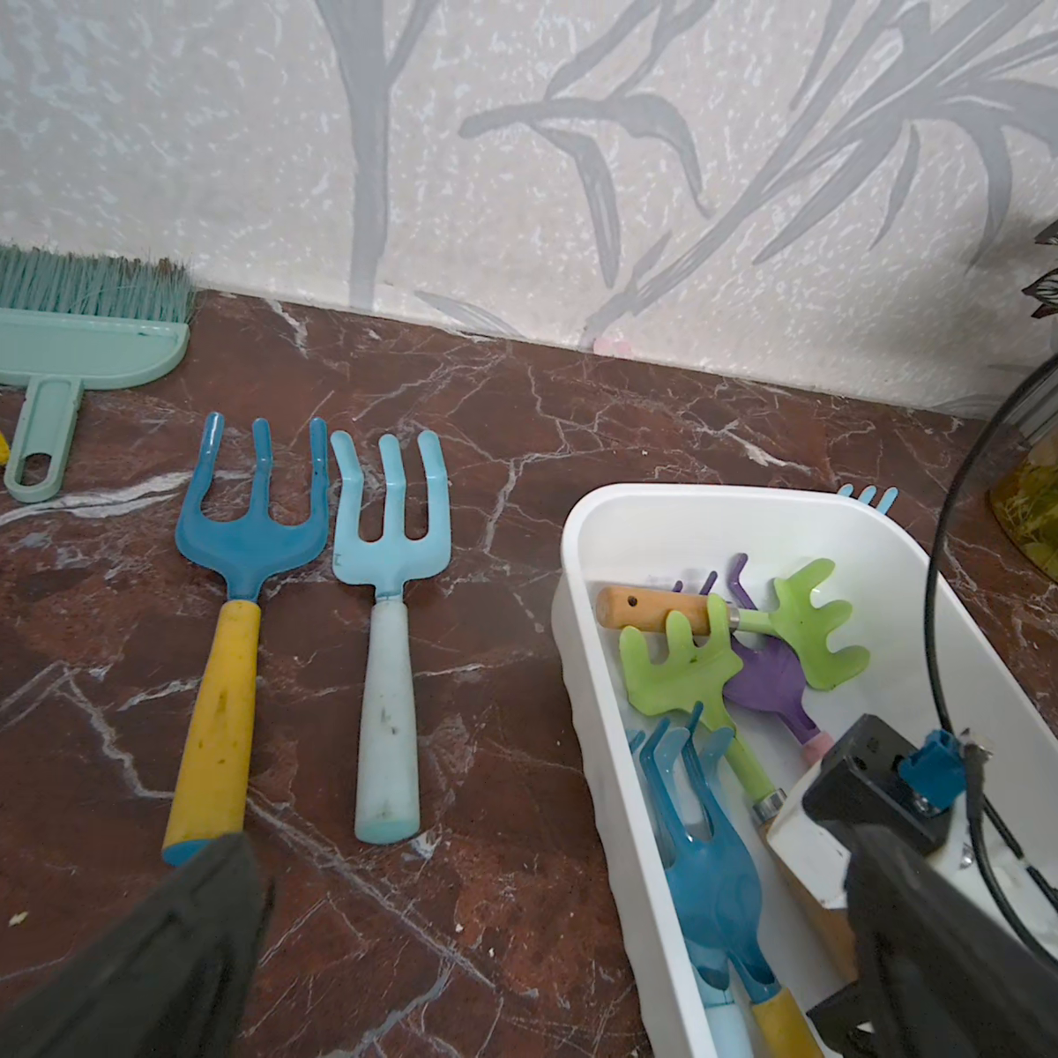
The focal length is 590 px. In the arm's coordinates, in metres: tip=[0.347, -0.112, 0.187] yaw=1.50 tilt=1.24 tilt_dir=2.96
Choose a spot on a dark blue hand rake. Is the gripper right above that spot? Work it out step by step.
Dark blue hand rake: at (711, 880)
Spot straight below the gripper: (404, 1005)
Error right in the image ~ 0.121 m
Error up in the image ~ 0.042 m
Image right, in the arm's axes = (cos(yaw), sin(yaw)) = (cos(1.50), sin(1.50)) = (0.071, 0.997)
Image up, in the arm's axes = (-sin(yaw), cos(yaw)) = (-0.997, 0.071)
Move = error right * image right + error up * image up = 0.121 * (0.071, 0.997) + 0.042 * (-0.997, 0.071) = (-0.033, 0.124) m
New position = tip + move = (0.347, -0.112) + (-0.033, 0.124) = (0.314, 0.012) m
Length of the move = sqrt((-0.033)**2 + 0.124**2) = 0.128 m
Lined up (within 0.02 m)? 0.128 >= 0.02, so no
